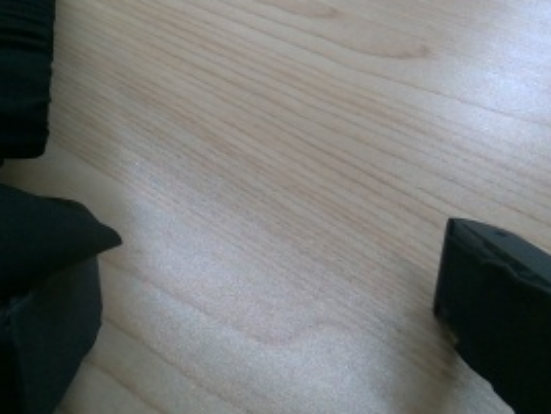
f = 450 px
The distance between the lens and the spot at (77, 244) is 73 millimeters.
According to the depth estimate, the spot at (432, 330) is 106 millimeters from the camera.
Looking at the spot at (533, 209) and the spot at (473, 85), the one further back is the spot at (473, 85).
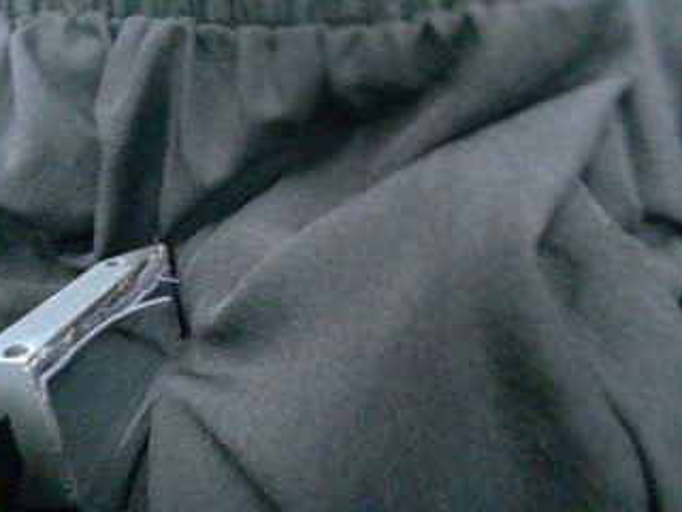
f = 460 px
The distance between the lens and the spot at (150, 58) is 98 millimeters.
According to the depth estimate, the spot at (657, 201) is 86 millimeters from the camera.
